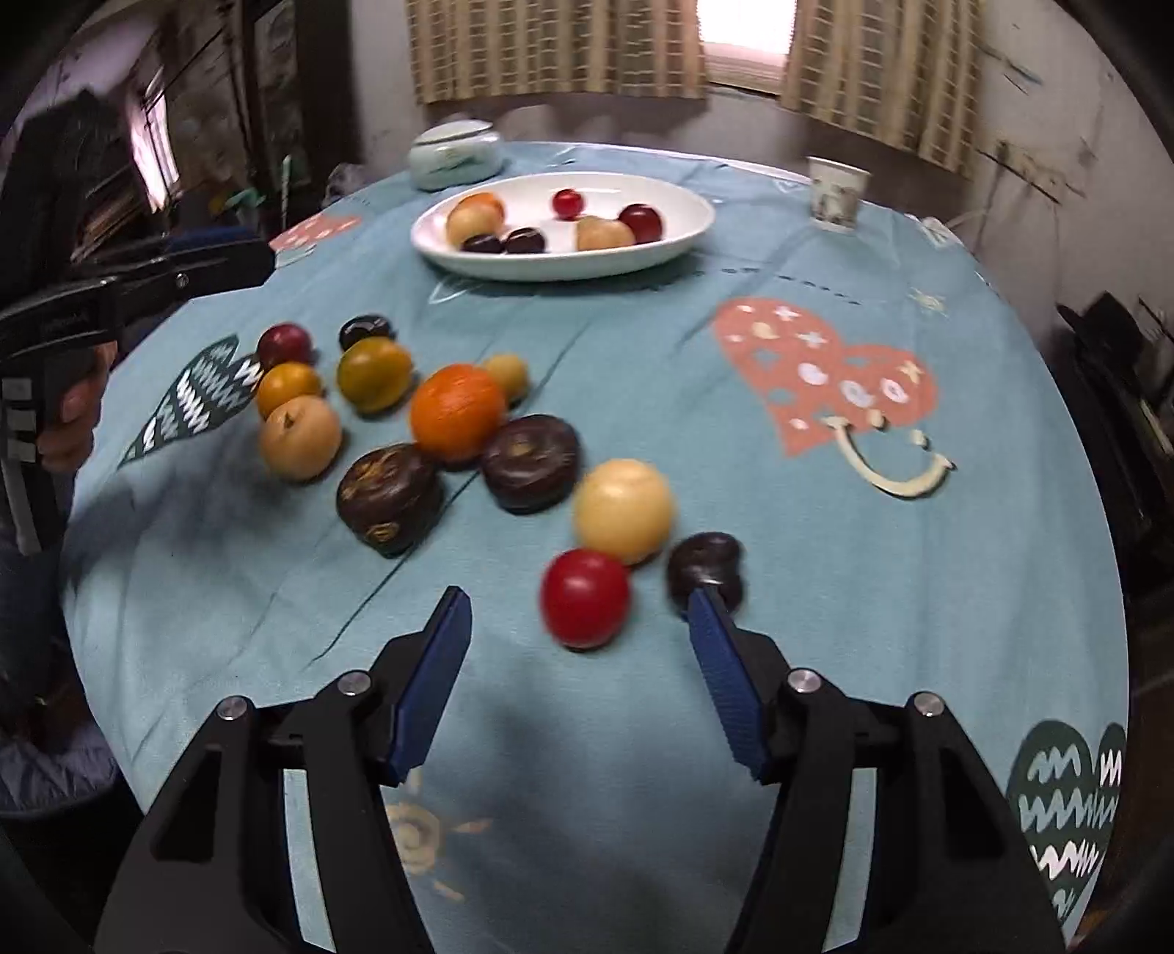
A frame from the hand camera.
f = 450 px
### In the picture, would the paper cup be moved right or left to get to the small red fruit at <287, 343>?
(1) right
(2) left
2

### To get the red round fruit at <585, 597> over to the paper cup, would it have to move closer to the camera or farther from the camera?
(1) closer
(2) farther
2

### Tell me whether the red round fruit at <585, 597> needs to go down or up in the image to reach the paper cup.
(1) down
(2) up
2

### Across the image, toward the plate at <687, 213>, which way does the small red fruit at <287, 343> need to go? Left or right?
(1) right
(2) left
1

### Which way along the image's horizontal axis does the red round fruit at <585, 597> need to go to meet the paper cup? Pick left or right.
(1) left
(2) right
2

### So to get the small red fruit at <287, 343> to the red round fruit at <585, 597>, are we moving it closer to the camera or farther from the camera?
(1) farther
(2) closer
2

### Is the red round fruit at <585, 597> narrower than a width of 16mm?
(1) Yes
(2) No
2

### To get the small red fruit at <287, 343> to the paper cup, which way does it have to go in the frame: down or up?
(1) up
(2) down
1

